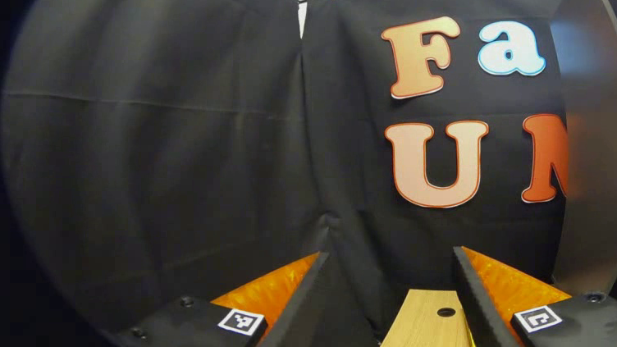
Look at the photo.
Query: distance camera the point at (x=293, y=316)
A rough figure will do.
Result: 9 centimeters
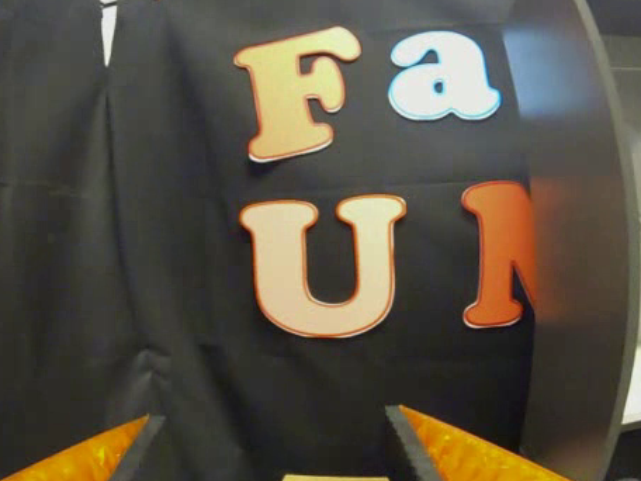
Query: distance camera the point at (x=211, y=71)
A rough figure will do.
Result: 95 centimeters
